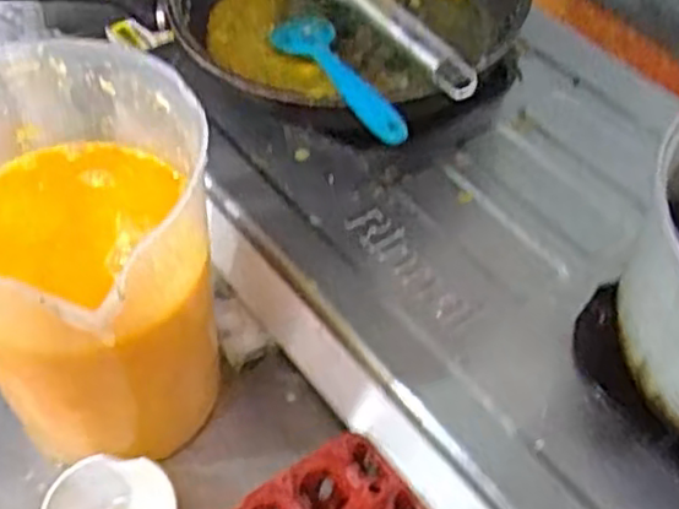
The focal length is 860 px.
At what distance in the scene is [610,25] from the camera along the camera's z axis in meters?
0.973

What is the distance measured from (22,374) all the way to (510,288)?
1.128 ft

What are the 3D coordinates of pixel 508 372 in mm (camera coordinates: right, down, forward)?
(113, 79, 583)

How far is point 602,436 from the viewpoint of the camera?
1.824ft

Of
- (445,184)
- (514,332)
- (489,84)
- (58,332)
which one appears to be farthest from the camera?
(489,84)

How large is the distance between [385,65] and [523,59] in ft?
0.461

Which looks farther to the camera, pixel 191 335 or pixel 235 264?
pixel 235 264

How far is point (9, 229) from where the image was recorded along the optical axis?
56.7cm

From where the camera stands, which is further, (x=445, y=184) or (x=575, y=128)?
(x=575, y=128)

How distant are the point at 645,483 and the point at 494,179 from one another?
26.8cm

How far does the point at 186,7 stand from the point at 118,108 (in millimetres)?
173

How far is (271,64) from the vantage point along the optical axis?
727mm

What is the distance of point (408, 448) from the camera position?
24.23 inches

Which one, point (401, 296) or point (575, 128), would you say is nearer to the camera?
point (401, 296)

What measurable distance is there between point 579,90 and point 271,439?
16.19 inches

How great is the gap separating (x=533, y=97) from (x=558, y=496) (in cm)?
37.9

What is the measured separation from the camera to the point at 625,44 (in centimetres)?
96.7

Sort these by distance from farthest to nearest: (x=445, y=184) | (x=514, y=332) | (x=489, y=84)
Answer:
1. (x=489, y=84)
2. (x=445, y=184)
3. (x=514, y=332)

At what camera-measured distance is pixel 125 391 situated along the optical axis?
573mm

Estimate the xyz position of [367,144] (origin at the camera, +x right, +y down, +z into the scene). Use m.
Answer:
(0.022, -0.090, 0.712)

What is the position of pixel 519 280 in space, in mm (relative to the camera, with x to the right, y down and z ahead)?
(129, 19, 628)

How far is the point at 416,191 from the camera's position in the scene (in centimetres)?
68.6

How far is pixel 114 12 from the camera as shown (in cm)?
75.1
